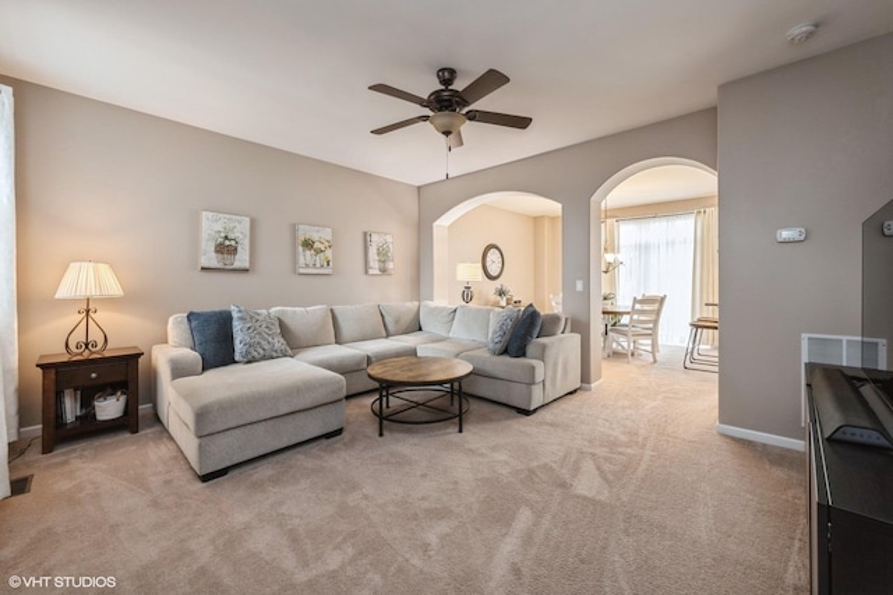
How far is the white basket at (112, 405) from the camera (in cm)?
287.1
